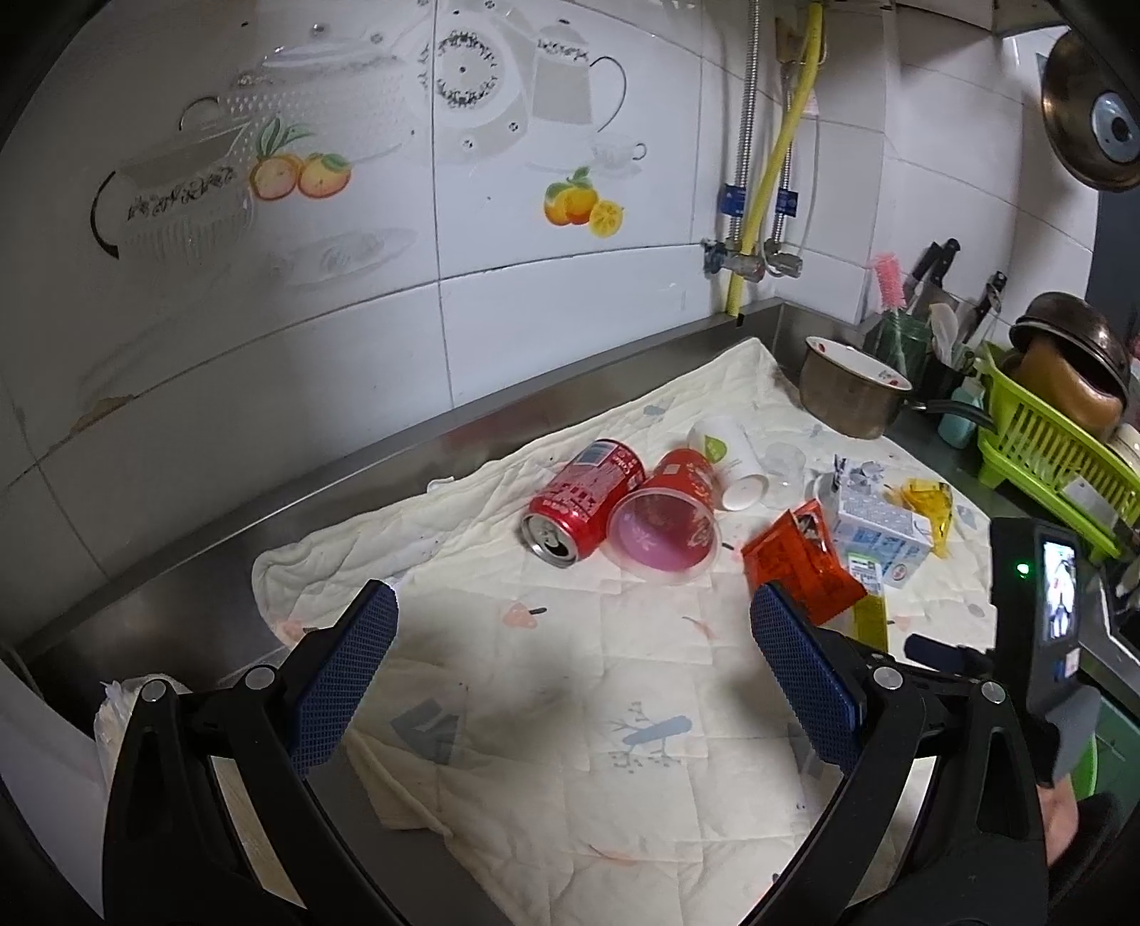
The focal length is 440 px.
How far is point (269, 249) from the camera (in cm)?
19.3
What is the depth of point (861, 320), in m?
0.646
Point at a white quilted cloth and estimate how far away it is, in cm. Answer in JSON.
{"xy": [596, 734], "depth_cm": 24.8}
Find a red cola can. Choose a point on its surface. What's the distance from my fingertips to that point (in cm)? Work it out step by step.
Where the fingertips would meet: at (573, 574), depth ≈ 13.1 cm
Red cola can: at (568, 516), depth ≈ 33.4 cm
Forward = object depth − fingertip depth = 33.4 − 13.1 = 20.3 cm
Right of the fingertips ≈ -0.4 cm
Down from the fingertips ≈ 0.8 cm
Total distance = √(forward² + right² + down²) = √(20.3² + (-0.4)² + 0.8²) = 20.3 cm
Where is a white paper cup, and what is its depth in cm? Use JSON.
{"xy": [718, 435], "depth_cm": 42.9}
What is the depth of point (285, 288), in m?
0.213
